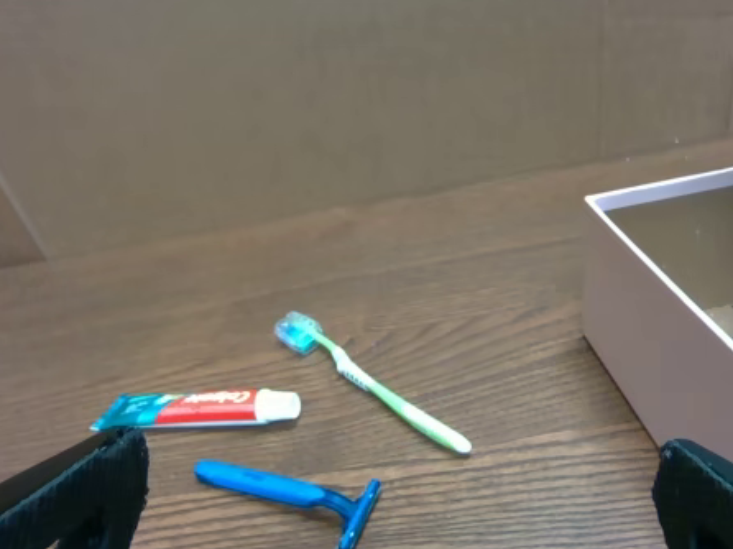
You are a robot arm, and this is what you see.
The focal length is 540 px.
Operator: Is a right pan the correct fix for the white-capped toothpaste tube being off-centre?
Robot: no
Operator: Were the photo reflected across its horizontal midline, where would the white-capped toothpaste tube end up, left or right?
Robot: left
